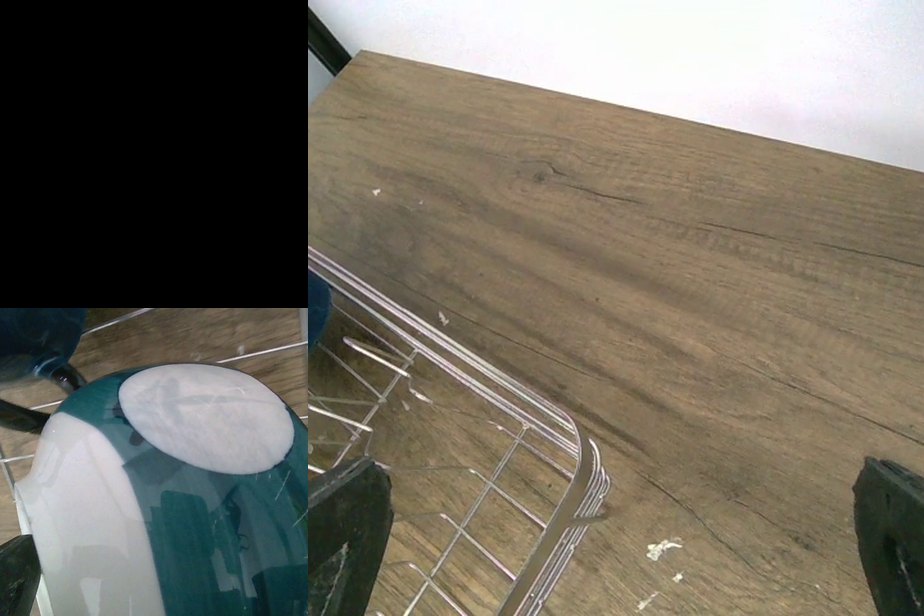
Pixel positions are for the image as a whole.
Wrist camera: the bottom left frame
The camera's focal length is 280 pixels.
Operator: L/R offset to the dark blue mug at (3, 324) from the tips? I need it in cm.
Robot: 6.1 cm left.
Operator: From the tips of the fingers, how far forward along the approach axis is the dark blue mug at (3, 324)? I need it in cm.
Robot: Approximately 3.8 cm.
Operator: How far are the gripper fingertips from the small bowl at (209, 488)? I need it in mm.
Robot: Approximately 41 mm.
